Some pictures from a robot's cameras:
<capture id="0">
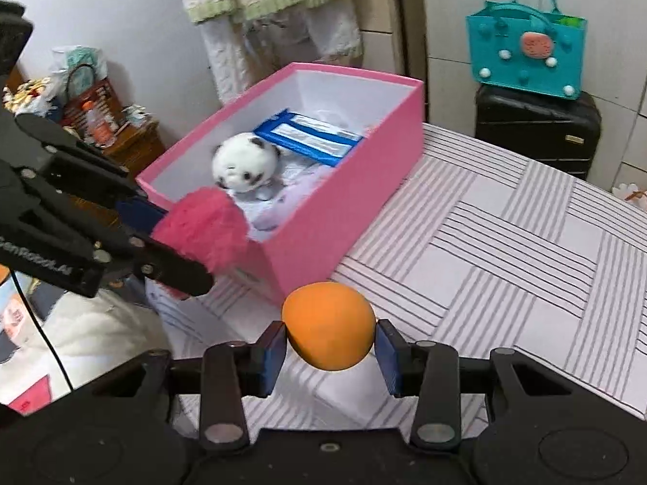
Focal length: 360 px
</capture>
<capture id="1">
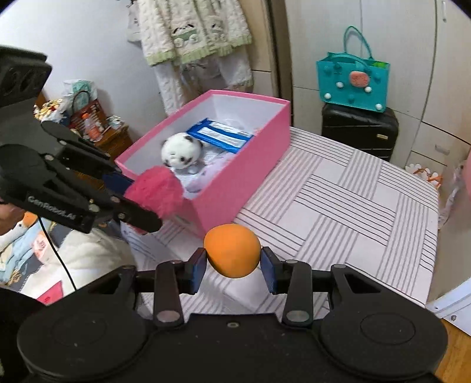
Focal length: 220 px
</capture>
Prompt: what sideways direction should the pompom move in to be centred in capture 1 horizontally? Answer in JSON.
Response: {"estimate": "right"}

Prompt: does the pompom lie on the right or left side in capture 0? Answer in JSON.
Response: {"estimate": "left"}

